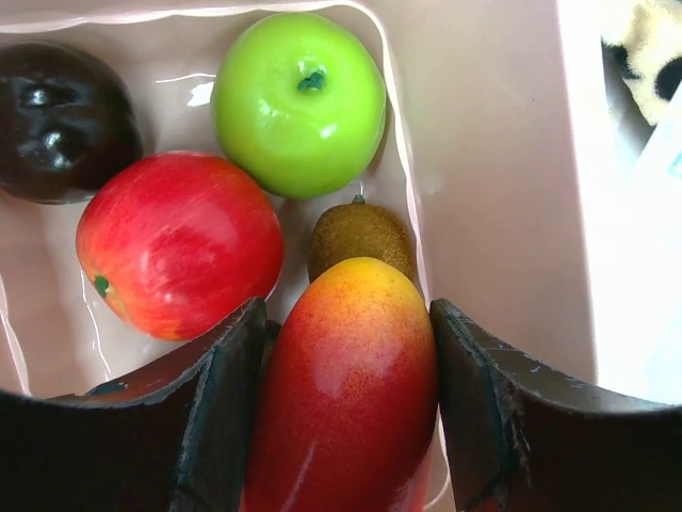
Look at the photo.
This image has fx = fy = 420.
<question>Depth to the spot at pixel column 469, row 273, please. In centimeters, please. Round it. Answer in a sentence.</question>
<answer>From where the picture was taken, the spot at pixel column 469, row 273 is about 17 cm away.</answer>
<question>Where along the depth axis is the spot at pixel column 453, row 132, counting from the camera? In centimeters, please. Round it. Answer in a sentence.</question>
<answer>The camera is separated from the spot at pixel column 453, row 132 by 16 cm.</answer>
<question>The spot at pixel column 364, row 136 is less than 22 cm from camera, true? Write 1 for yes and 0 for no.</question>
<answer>1</answer>
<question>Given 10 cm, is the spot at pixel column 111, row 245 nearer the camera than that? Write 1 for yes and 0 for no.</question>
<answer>0</answer>
